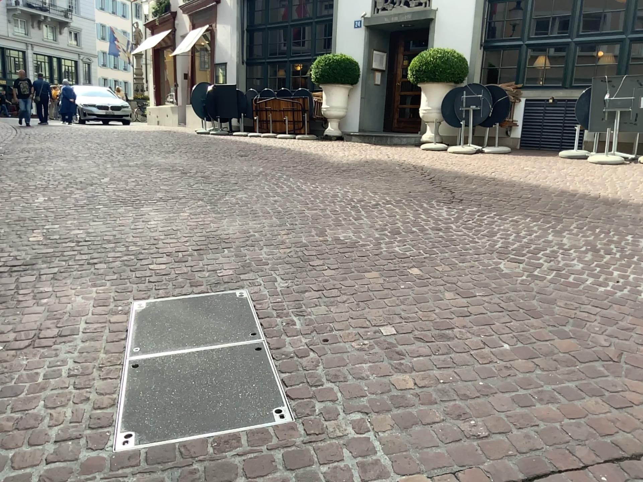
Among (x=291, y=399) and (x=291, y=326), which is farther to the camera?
(x=291, y=326)

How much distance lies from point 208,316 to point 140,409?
83cm

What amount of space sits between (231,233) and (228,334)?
1713mm

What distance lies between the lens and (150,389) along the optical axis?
7.34ft

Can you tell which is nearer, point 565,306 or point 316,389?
point 316,389

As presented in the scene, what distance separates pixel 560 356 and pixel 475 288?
0.82m

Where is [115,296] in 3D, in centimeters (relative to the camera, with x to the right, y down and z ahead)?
(-117, 32, 311)

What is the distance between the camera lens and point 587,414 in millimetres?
2076

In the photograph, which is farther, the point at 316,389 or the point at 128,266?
the point at 128,266

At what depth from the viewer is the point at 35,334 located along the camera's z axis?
267cm

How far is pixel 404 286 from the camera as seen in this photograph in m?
3.29

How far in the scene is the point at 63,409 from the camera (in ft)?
6.86

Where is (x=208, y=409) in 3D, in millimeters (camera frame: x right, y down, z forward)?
(-426, 664, 2107)

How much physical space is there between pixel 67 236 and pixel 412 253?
105 inches

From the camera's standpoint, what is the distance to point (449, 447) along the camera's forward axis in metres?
1.90

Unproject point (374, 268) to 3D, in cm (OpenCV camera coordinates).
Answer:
(39, 18, 358)

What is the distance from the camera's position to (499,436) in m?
1.95

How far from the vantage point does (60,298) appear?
3074mm

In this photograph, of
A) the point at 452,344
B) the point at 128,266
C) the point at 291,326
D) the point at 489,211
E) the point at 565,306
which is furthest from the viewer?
the point at 489,211

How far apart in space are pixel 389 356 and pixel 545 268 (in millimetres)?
1642

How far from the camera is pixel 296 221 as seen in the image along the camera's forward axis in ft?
15.3

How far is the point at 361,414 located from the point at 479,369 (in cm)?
65

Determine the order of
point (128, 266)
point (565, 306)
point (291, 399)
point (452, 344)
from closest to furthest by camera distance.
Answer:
point (291, 399), point (452, 344), point (565, 306), point (128, 266)
